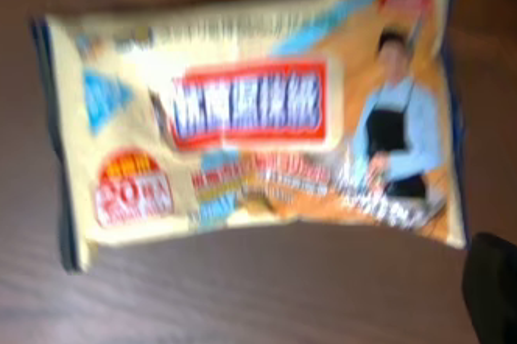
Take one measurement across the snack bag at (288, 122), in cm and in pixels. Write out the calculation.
Real size ≈ 21.4 cm
Edges: (53, 138), (455, 111)
Size in pixels = √((455 − 53)² + (138 − 111)²) = 403 px
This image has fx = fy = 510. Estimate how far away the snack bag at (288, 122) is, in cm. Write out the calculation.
Depth = focal length × real size ÷ size in pixels = 510 × 21.4 ÷ 403 = 27.1 cm
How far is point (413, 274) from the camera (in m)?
0.284
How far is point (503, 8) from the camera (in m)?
0.276
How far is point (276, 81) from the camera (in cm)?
24.8
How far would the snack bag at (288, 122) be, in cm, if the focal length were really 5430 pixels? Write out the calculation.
Depth = focal length × real size ÷ size in pixels = 5430 × 21.4 ÷ 403 = 288.3 cm
